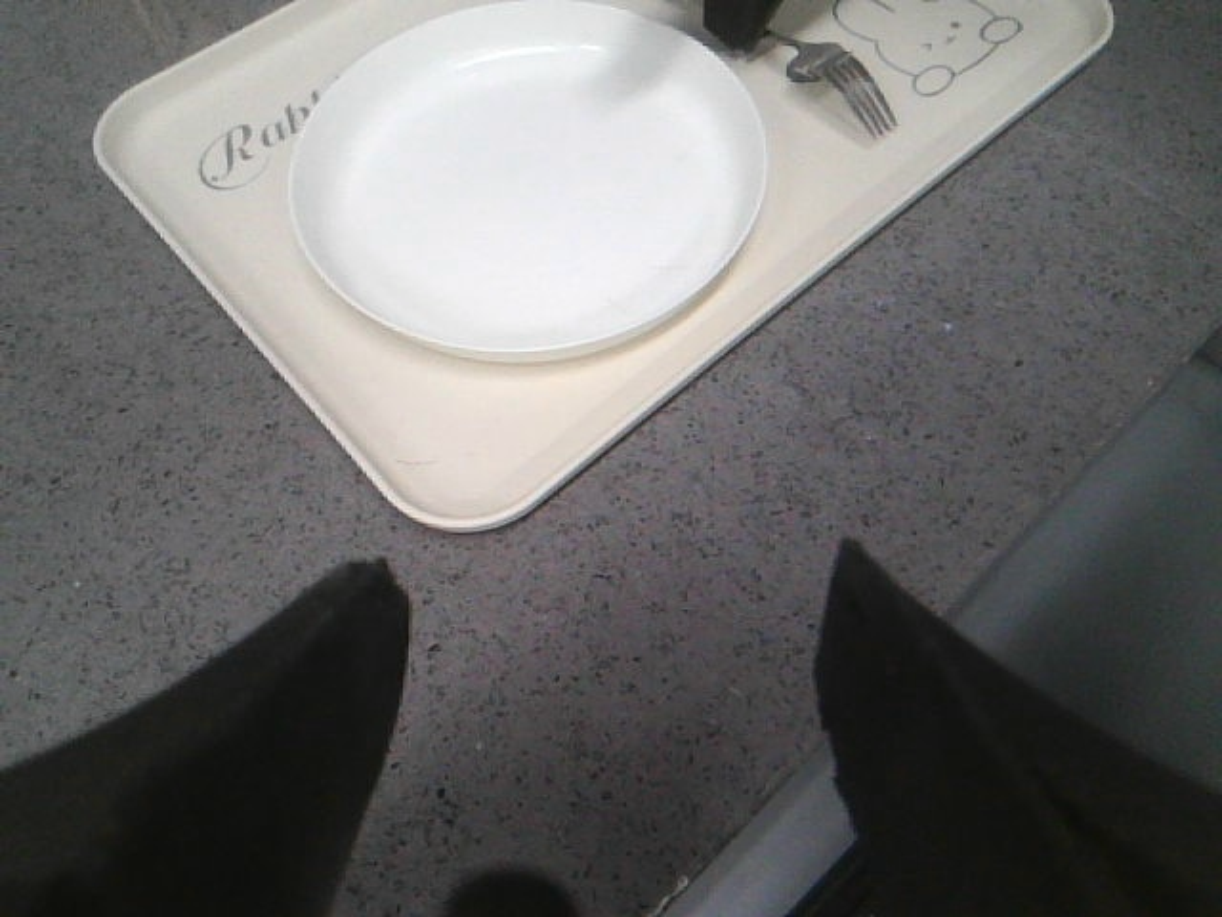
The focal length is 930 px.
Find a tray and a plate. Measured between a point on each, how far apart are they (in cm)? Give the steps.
Tray: pixel (464, 440), depth ≈ 32.3 cm
Plate: pixel (527, 176), depth ≈ 38.0 cm
Gap across the image ≈ 10.7 cm
Depth gap = 38.0 - 32.3 = 5.7 cm
Straight-line distance = sqrt(gap across the image^2 + depth gap^2) = sqrt(10.7^2 + 5.7^2) = 12.1 cm
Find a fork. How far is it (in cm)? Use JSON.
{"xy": [821, 58], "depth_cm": 41.0}
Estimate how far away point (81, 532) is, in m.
0.313
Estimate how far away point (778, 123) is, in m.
0.395
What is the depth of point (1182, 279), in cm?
34.9
